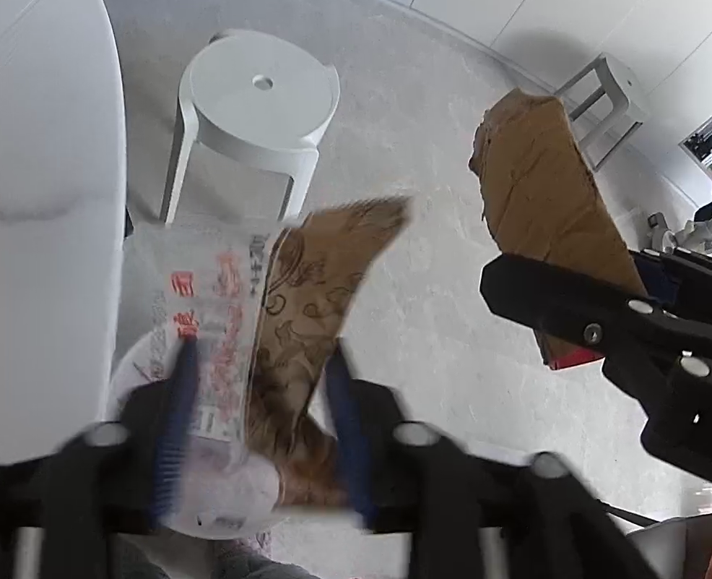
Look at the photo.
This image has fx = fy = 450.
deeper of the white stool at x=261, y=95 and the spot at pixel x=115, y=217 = the white stool at x=261, y=95
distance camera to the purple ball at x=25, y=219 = not in frame
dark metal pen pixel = can't see any dark metal pen
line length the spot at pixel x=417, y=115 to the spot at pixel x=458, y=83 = 324 millimeters
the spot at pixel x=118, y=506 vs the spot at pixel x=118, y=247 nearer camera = the spot at pixel x=118, y=506
